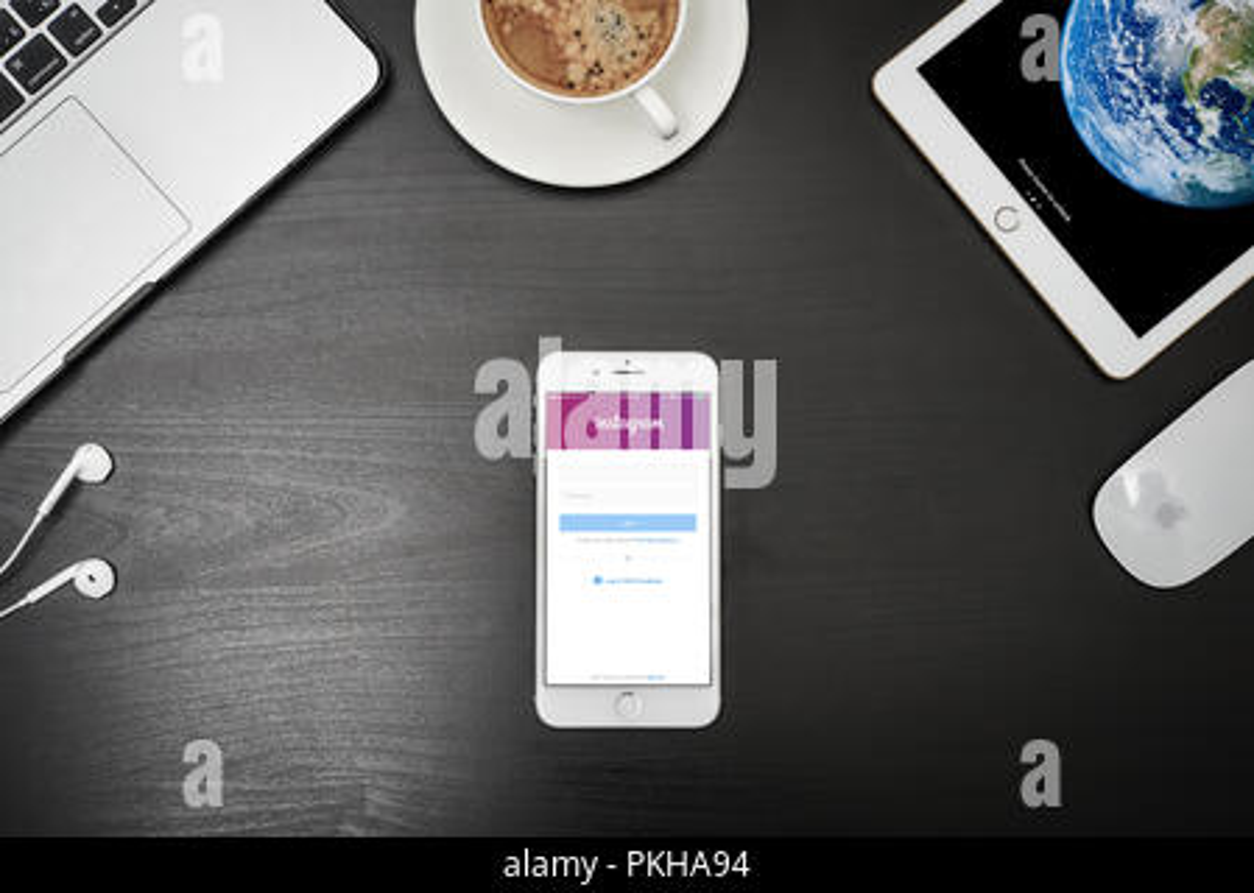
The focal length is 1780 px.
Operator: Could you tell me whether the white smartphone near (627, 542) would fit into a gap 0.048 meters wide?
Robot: nope
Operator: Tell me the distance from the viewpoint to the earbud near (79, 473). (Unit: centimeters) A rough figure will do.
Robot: 73 centimeters from the camera.
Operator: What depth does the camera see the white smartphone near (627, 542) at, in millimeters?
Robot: About 737 millimeters from the camera.
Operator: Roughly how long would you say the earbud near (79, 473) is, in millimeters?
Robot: Maybe 37 millimeters.
